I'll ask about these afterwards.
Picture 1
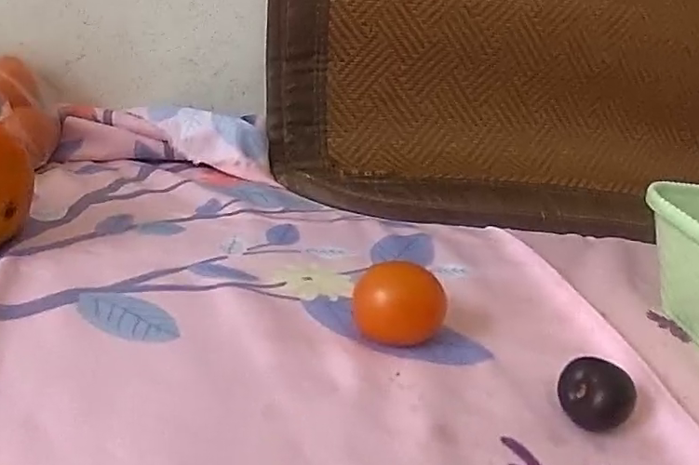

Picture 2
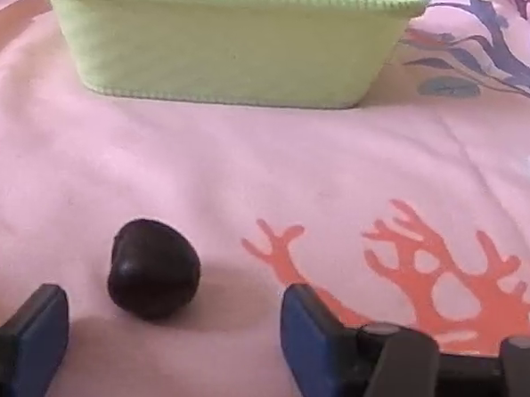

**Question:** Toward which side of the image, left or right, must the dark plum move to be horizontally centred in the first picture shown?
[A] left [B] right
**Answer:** [A]

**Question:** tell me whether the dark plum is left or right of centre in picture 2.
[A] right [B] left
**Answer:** [B]

